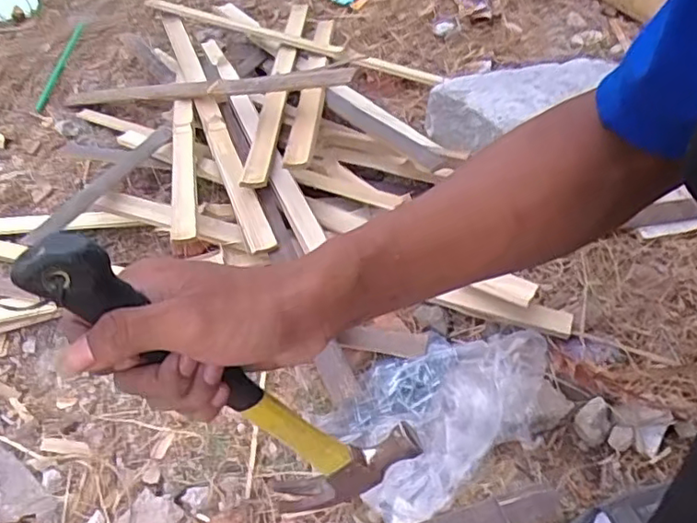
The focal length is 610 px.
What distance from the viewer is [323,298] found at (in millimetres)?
295

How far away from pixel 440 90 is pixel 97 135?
49.5 cm

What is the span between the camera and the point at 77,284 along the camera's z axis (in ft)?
0.817

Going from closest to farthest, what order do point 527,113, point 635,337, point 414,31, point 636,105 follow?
1. point 636,105
2. point 635,337
3. point 527,113
4. point 414,31

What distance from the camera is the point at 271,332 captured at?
10.88 inches

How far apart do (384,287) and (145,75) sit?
28.92 inches

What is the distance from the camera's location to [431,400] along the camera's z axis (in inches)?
20.47

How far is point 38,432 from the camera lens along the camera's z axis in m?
0.533

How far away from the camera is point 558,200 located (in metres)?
0.344

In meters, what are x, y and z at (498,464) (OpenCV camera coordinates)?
(0.122, 0.166, 0.507)

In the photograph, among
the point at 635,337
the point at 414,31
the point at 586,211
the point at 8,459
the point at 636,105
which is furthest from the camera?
the point at 414,31

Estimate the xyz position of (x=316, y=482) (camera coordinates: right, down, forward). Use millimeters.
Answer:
(-22, 150, 411)

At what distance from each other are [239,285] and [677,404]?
438 millimetres

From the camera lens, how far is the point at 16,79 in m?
0.994

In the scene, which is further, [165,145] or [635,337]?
[165,145]

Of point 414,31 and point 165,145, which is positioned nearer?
point 165,145

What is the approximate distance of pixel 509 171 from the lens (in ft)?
1.124

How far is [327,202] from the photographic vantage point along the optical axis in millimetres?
675

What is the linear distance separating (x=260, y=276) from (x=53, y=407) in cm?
38.0

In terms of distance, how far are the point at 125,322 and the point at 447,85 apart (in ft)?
1.819

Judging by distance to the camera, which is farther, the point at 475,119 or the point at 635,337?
the point at 475,119

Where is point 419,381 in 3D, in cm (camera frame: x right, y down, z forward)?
(6.1, 10.5, 53.4)

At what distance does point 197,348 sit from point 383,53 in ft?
2.686
